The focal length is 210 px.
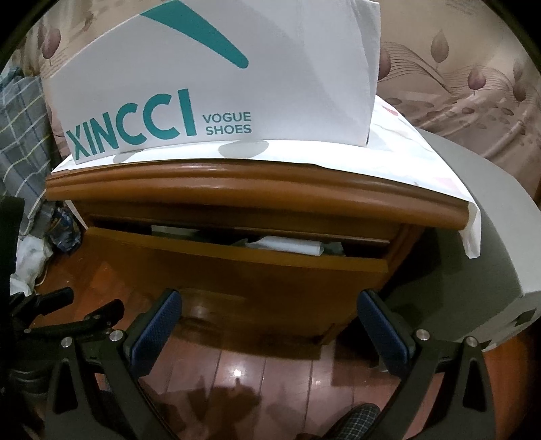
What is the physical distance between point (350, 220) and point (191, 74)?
0.534 feet

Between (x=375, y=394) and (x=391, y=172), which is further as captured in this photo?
(x=375, y=394)

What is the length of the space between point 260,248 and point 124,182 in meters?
0.137

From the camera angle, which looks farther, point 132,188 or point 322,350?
point 322,350

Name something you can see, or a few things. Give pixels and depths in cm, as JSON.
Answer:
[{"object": "drawer", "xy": [236, 270], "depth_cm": 20.8}]

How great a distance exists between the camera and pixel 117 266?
0.874 ft

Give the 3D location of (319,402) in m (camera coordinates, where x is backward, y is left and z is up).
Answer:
(-0.359, -0.116, -0.409)

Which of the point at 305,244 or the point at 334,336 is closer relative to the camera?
the point at 305,244

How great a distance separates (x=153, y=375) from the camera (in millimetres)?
392

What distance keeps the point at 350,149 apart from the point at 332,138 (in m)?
0.014

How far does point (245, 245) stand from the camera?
20.3cm

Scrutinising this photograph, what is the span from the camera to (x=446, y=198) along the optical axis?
0.337ft

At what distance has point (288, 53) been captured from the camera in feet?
0.294

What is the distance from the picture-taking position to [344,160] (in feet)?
0.371

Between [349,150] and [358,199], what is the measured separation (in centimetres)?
3.7

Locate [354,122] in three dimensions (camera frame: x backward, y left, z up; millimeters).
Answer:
(-120, -57, 73)

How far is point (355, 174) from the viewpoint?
108mm

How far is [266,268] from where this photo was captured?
0.644 feet
